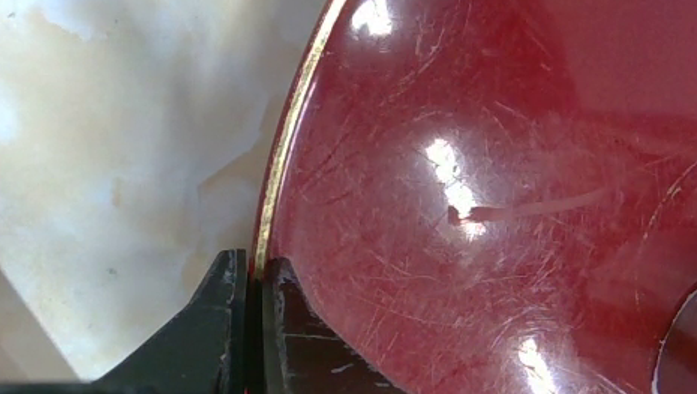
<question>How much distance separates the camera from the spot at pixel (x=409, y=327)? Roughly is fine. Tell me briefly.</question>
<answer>In camera coordinates, the spot at pixel (x=409, y=327) has a depth of 7 inches.</answer>
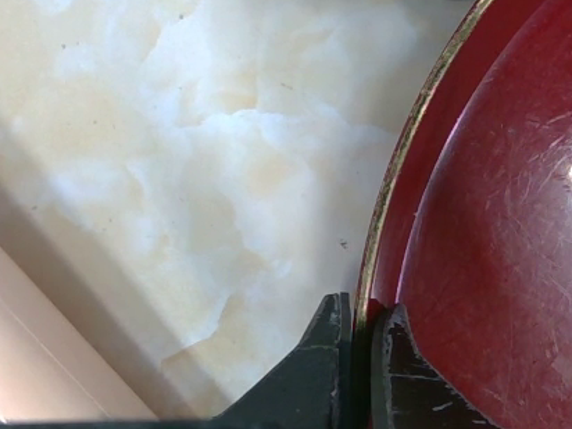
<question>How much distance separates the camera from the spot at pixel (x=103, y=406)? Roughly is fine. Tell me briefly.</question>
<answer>In camera coordinates, the spot at pixel (x=103, y=406) has a depth of 6 inches.</answer>
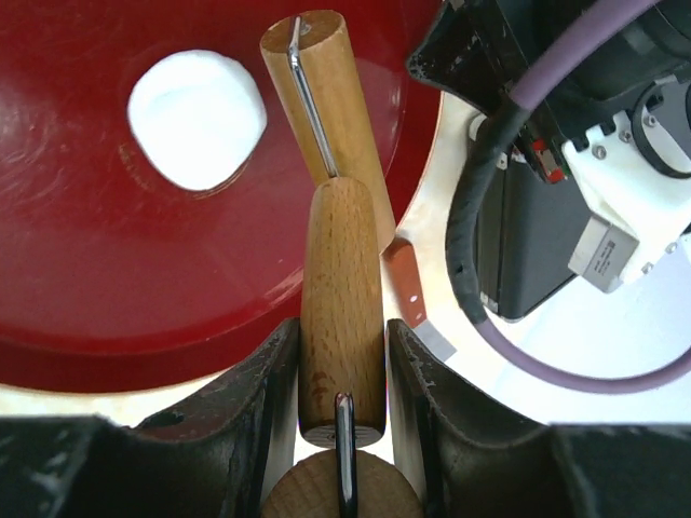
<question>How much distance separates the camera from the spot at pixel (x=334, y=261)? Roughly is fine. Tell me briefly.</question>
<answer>In camera coordinates, the spot at pixel (x=334, y=261) has a depth of 6 inches.</answer>
